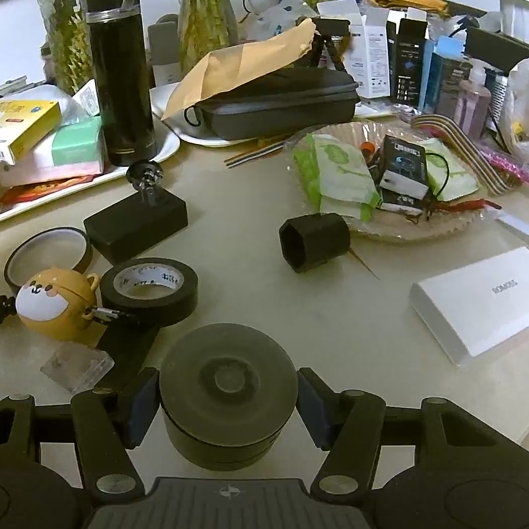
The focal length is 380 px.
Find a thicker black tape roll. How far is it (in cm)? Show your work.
Position in the image: (150, 288)
Edge pixels: (99, 286), (197, 296)
Span in pixels = √((197 - 99)² + (296 - 286)²) = 99 px
Real span ≈ 7.2 cm
Depth = focal length · real span / span in pixels = 380 · 7.2 / 99 = 27.6 cm
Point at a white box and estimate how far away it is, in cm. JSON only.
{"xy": [473, 307], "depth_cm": 25.0}
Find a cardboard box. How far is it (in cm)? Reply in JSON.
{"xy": [10, 129], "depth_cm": 35.6}
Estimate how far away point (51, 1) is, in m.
0.366
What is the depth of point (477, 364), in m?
0.240
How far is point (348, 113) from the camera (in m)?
0.448
